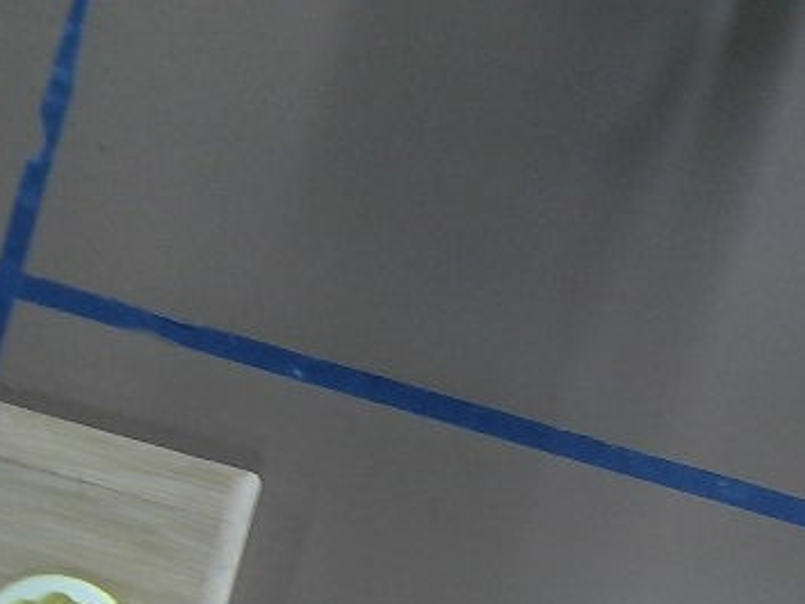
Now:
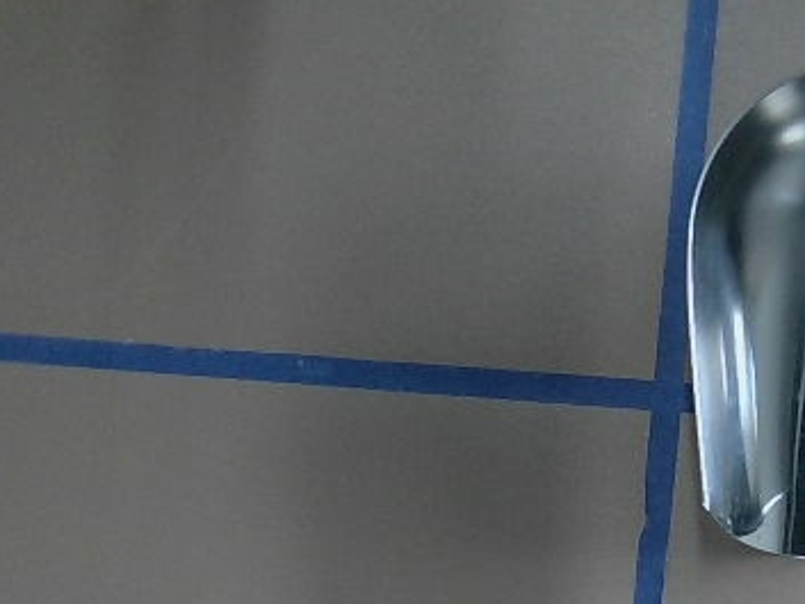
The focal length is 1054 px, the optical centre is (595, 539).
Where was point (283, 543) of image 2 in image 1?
out of view
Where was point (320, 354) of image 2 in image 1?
[739, 478]
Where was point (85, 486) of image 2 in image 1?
[492, 551]
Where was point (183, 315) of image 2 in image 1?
[619, 415]
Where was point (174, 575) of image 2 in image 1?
out of view
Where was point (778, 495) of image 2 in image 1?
out of view
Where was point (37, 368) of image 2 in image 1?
[468, 432]
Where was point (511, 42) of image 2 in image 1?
out of view
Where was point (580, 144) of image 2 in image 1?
out of view
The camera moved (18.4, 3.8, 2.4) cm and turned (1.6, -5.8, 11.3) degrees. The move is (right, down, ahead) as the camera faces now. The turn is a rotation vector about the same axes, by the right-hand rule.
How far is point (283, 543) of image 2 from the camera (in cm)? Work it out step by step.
In image 1: out of view, so can't triangulate
Depth by eye ≈ 36.7 cm
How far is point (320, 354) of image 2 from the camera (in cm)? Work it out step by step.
In image 1: (739, 478)
Lens distortion: small
With the camera's turn undone = (739, 478) rotated by (-1.6, 5.8, -11.3) degrees = (836, 468)
Disparity in x = 836 − 320 = 516 px
Pixels from centre = 836 − 595 = 241 px
Depth = (focal length × move right − pixels from centre × move ahead) / disparity = (1054 × 18.4 − 241 × 2.4) / 516 = (19393.6 − 578.4) / 516 = 18815.2 / 516 = 36.5 cm
